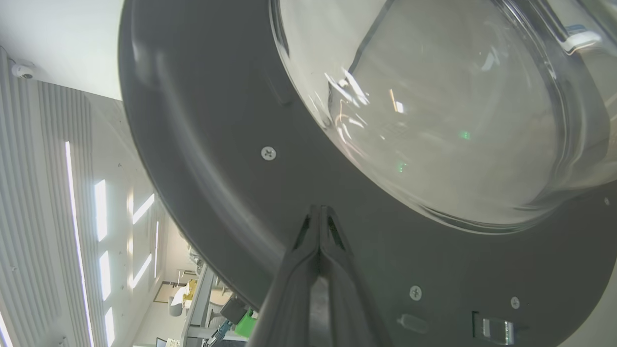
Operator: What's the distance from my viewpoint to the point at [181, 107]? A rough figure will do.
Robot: 12 cm.
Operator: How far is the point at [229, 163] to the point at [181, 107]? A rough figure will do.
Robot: 3 cm.
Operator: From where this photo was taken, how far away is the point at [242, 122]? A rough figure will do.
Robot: 12 cm.
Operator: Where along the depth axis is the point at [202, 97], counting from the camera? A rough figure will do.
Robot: 12 cm.
